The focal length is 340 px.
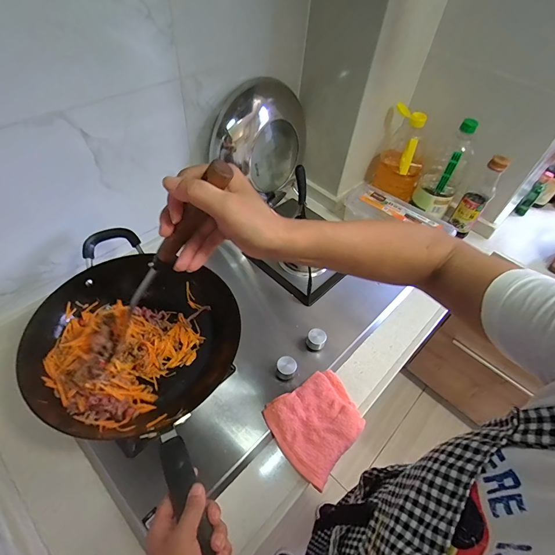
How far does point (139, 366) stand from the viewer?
0.559 meters

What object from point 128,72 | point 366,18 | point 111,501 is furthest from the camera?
point 366,18

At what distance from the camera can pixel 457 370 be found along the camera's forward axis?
1271 millimetres

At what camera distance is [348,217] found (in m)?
0.919

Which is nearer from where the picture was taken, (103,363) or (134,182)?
(103,363)

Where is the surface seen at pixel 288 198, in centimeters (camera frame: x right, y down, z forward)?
(3.1, -22.7, 97.5)

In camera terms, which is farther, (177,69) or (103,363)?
(177,69)

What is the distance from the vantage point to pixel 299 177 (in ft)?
2.675

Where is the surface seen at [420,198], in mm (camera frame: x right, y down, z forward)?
(367, -203, 876)

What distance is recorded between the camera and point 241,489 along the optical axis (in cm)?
54.1

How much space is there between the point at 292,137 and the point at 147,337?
63.6 cm

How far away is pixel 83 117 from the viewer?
54.6cm

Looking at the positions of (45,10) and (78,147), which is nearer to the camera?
(45,10)

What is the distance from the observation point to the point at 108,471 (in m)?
0.522

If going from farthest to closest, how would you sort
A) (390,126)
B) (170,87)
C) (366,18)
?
(390,126) > (366,18) > (170,87)

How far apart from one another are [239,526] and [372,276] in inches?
16.83

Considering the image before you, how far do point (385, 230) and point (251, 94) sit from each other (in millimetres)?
585

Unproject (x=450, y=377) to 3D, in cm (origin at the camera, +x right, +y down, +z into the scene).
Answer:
(66.4, 38.4, 130.3)

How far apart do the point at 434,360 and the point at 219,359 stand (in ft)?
3.381

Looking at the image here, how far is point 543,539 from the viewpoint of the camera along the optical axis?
0.655 feet

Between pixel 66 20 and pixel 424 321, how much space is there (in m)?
0.808

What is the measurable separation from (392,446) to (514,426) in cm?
156.4

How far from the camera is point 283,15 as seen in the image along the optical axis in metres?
0.771
